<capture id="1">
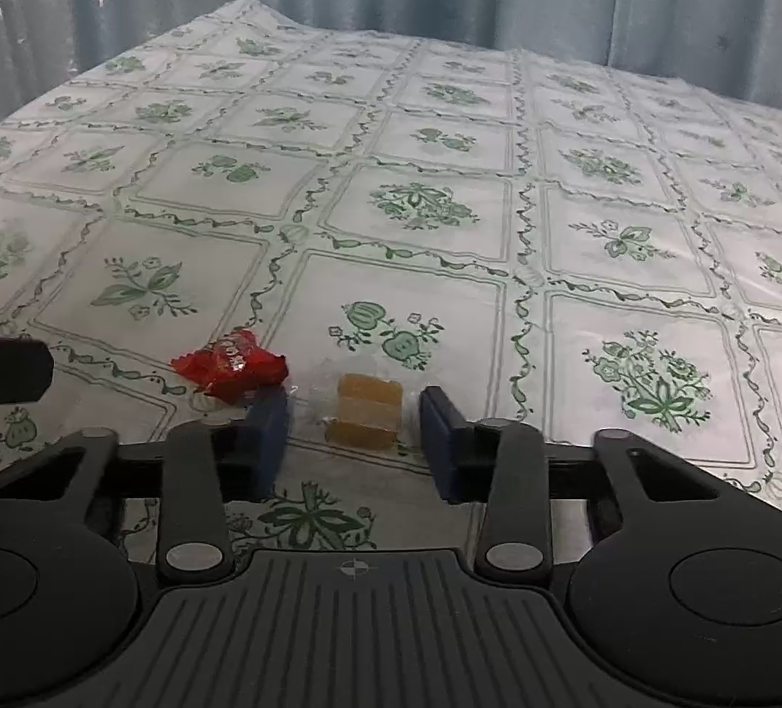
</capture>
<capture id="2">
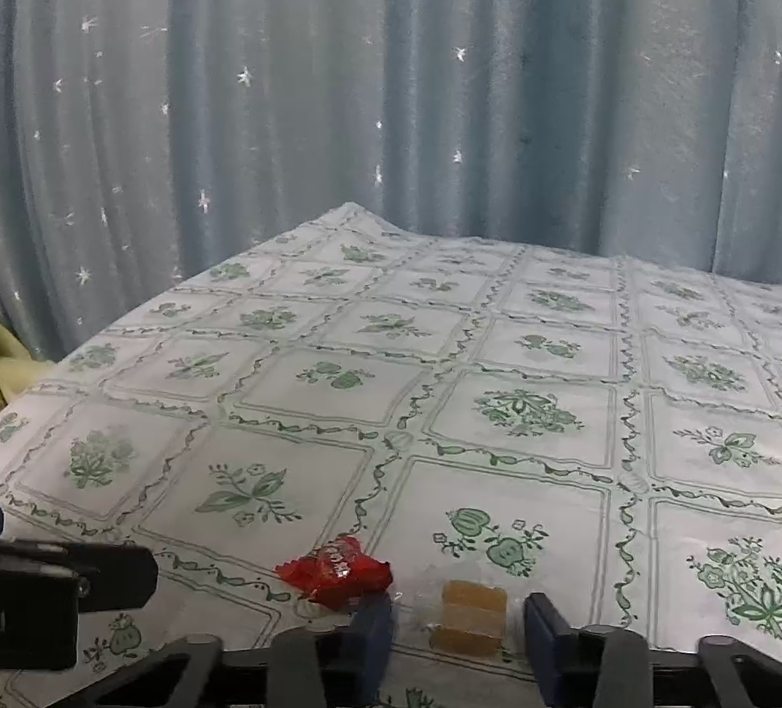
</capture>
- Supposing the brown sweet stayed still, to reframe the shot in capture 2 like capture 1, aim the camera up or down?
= down
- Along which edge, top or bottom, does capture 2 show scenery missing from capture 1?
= top
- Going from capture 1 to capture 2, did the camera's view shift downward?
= no
